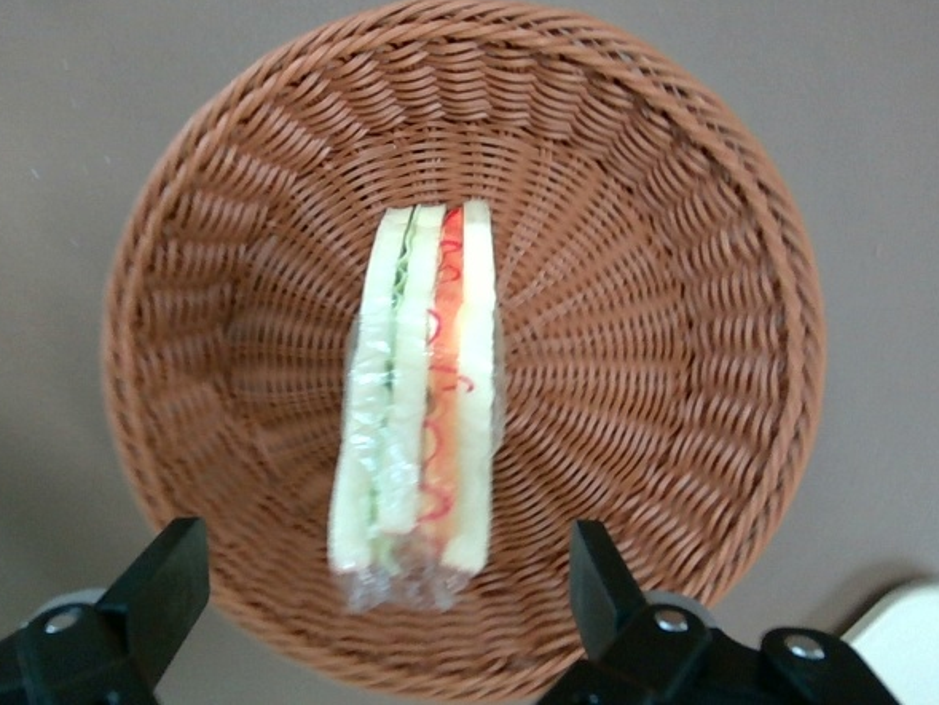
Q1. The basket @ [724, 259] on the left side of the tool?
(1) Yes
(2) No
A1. 2

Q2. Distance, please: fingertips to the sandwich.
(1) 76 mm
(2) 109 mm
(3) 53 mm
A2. 3

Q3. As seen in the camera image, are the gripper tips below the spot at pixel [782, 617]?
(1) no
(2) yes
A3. 1

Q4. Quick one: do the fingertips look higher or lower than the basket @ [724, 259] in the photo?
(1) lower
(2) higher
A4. 1

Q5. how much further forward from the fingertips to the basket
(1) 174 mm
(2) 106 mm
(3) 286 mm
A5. 2

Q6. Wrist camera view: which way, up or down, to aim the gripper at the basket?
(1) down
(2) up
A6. 2

